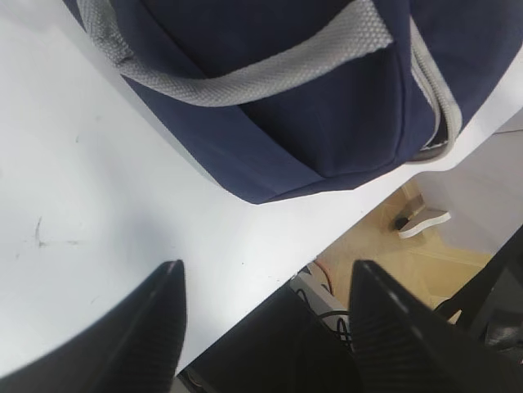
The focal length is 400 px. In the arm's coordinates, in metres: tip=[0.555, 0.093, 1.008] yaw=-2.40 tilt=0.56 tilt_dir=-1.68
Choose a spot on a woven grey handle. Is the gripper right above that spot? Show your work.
Woven grey handle: at (356, 32)
Spot straight below the gripper: (148, 222)
Error right in the picture ≈ 0.037 m
Error up in the picture ≈ 0.084 m
Picture right, in the arm's axes = (cos(yaw), sin(yaw)) = (cos(-2.40), sin(-2.40)) = (-0.737, -0.675)
Picture up, in the arm's axes = (-sin(yaw), cos(yaw)) = (0.675, -0.737)
Move = error right · picture right + error up · picture up = 0.037 · (-0.737, -0.675) + 0.084 · (0.675, -0.737) = (0.029, -0.087) m
New position = tip + move = (0.555, 0.093) + (0.029, -0.087) = (0.584, 0.006) m
Length of the move = √(0.029² + (-0.087)²) = 0.092 m
Lined up (within 0.02 m)? 0.092 ≥ 0.02, so no
